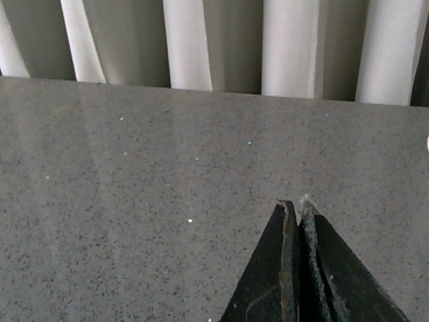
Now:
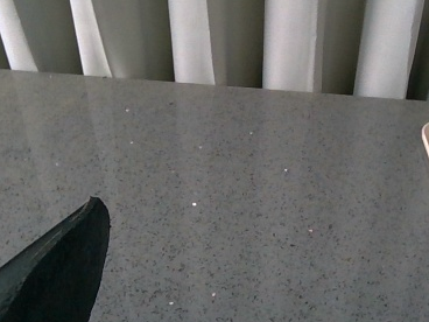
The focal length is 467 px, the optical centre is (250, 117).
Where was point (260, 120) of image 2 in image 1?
[259, 129]
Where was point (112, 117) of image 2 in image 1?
[105, 126]
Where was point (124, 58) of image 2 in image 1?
[118, 63]
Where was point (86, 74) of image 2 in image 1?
[80, 80]
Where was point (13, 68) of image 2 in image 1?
[4, 74]
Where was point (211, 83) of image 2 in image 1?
[208, 89]
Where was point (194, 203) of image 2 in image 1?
[189, 219]
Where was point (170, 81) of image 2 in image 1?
[166, 87]
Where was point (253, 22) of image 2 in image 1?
[252, 26]
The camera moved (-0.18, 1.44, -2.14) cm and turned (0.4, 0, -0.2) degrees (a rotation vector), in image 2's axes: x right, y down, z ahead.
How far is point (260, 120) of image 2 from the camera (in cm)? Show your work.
Match in image 1: (259, 129)
Lens distortion: small
With the camera's turn undone = (259, 129) rotated by (-0.4, 0, 0.2) degrees = (259, 132)
Shift in y = 132 - 120 = 12 px
Pixels from centre = 132 - 117 = 15 px
Depth = (focal length * move down - pixels from centre * move ahead) / shift = (467 * 1.44 - 15 * (-2.14)) / 12 = (672.48 - (-32.1)) / 12 = 704.58 / 12 = 58.7 cm
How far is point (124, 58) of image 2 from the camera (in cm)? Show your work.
Match in image 1: (118, 63)
Lens distortion: small
With the camera's turn undone = (118, 63) rotated by (-0.4, 0, 0.2) degrees = (118, 66)
Shift in y = 66 - 58 = 8 px, too small to triangulate
Depth ~ 67.9 cm
